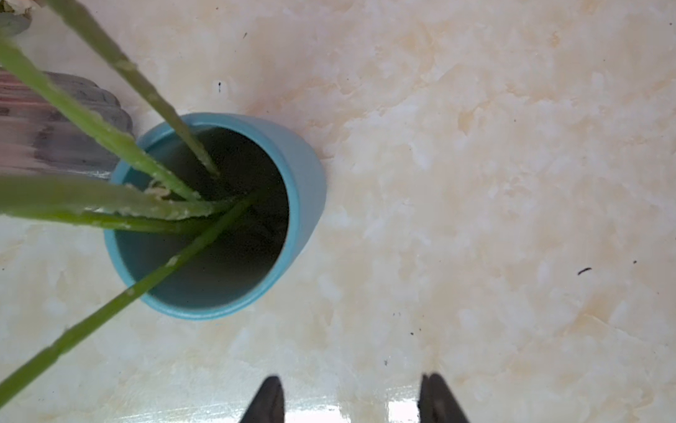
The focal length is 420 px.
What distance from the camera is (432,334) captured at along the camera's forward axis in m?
0.388

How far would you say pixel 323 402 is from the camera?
0.387 m

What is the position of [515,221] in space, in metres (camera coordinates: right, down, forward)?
(0.165, 0.007, 0.384)

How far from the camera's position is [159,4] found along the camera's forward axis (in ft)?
1.148

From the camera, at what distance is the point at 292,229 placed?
0.568ft

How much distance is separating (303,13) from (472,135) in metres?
0.185

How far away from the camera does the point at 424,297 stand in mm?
385

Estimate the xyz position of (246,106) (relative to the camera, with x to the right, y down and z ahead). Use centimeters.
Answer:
(-8.0, -8.8, 36.2)

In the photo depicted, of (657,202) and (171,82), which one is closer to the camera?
(171,82)

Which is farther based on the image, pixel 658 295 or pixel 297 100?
pixel 658 295

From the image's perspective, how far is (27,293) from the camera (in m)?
0.364

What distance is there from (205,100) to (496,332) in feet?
1.068

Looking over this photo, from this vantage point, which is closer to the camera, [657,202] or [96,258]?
[96,258]

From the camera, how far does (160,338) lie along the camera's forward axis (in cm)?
37.4

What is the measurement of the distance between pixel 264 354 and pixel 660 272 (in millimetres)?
375

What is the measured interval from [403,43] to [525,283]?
234 millimetres

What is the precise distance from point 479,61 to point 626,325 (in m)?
0.271

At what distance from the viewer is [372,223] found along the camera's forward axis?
376mm

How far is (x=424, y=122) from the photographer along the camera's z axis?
37.2 cm

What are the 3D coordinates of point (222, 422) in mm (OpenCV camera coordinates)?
(-97, 166, 383)

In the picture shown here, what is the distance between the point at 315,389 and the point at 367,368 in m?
0.048
